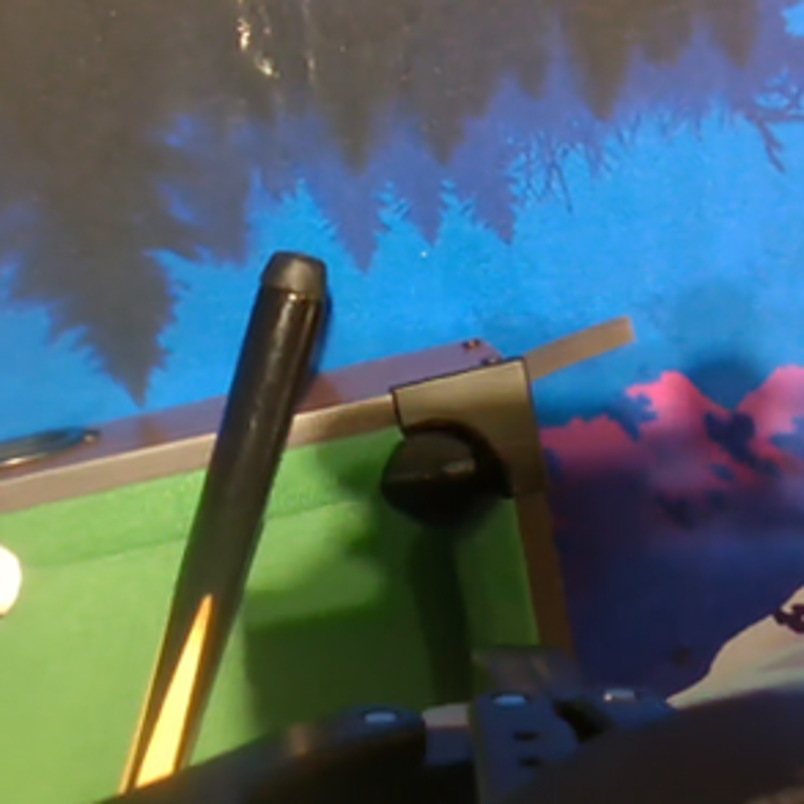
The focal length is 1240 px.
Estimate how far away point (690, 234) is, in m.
0.416
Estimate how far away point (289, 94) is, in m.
0.406
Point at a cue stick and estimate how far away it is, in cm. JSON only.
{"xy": [284, 327], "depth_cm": 32.9}
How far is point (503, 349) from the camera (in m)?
0.419
